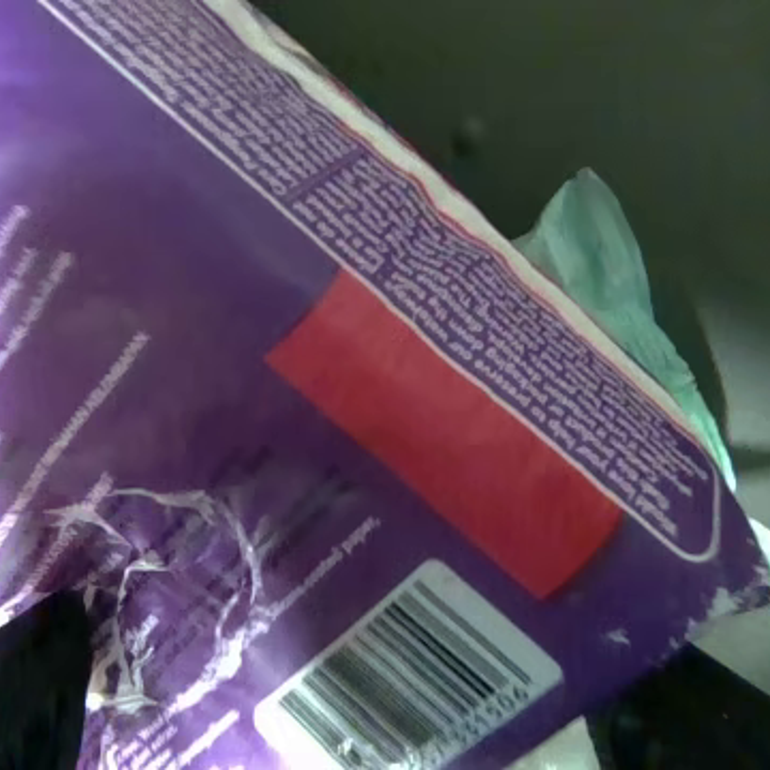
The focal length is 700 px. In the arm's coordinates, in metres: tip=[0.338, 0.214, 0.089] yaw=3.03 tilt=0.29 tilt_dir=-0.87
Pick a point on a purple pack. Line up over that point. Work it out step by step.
Purple pack: at (131, 351)
Spot straight below the gripper: (321, 632)
Offset right in the image ~ -0.018 m
Offset up in the image ~ 0.041 m
Image right, in the arm's axes = (cos(yaw), sin(yaw)) = (cos(3.03), sin(3.03)) = (-0.994, 0.111)
Image up, in the arm's axes = (-sin(yaw), cos(yaw)) = (-0.111, -0.994)
Move = offset right * image right + offset up * image up = -0.018 * (-0.994, 0.111) + 0.041 * (-0.111, -0.994) = (0.013, -0.043) m
New position = tip + move = (0.338, 0.214) + (0.013, -0.043) = (0.351, 0.171) m
Distance to move = sqrt(0.013**2 + (-0.043)**2) = 0.045 m
Lined up before the move (within 0.02 m)? 0.045 >= 0.02, so no
